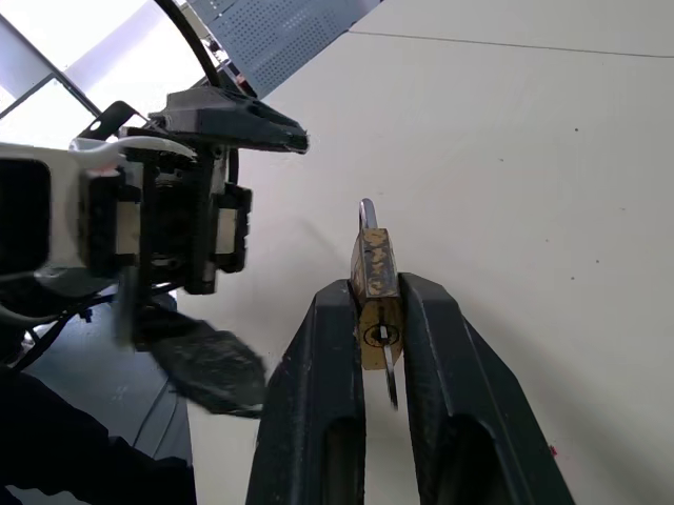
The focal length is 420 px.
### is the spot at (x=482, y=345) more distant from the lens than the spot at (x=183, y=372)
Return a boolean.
False

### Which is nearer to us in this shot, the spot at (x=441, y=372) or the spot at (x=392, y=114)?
In the comparison between the spot at (x=441, y=372) and the spot at (x=392, y=114), the closer to the camera is the spot at (x=441, y=372).

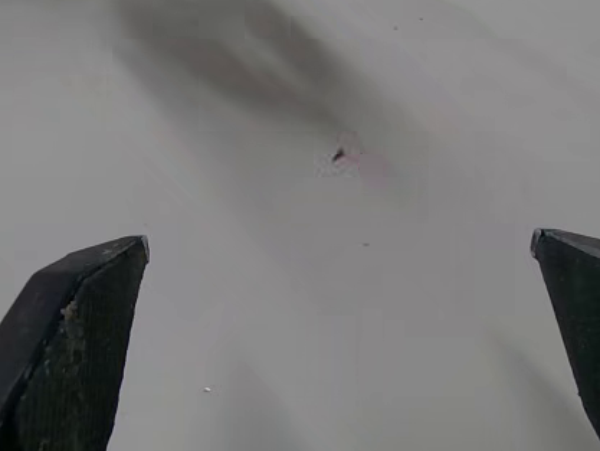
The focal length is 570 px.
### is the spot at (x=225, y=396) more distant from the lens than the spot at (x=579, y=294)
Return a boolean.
True

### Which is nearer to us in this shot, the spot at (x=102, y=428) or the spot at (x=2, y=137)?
In the comparison between the spot at (x=102, y=428) and the spot at (x=2, y=137), the closer to the camera is the spot at (x=102, y=428).

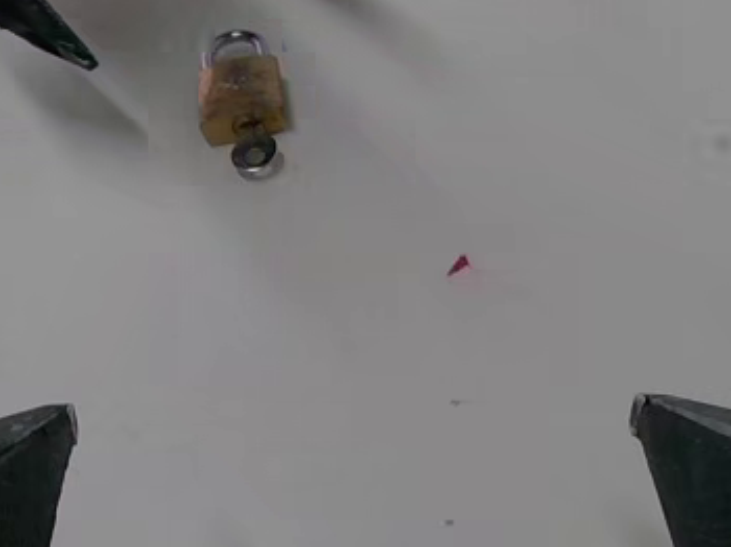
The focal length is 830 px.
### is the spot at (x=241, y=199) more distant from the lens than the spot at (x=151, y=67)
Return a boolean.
False

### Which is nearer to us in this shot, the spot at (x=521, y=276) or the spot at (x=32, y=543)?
In the comparison between the spot at (x=521, y=276) and the spot at (x=32, y=543), the closer to the camera is the spot at (x=32, y=543).

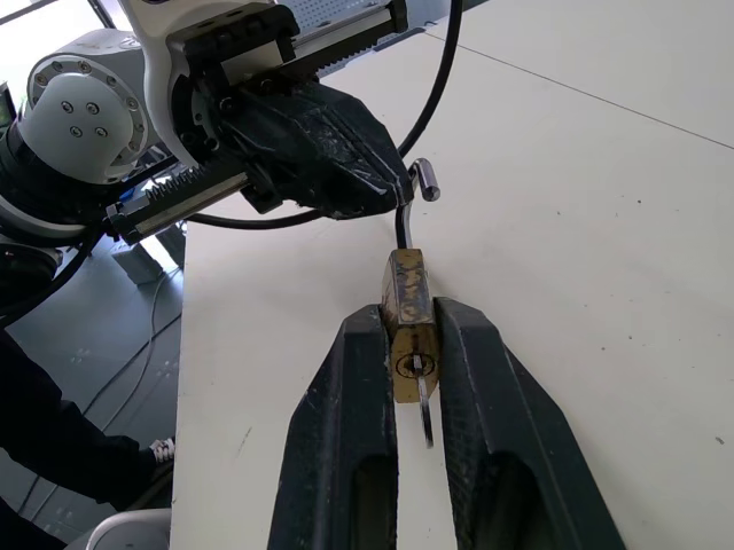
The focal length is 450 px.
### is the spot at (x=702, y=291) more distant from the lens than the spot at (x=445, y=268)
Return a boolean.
False

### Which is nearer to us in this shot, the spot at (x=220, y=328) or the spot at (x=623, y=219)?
In the comparison between the spot at (x=220, y=328) and the spot at (x=623, y=219), the closer to the camera is the spot at (x=623, y=219).

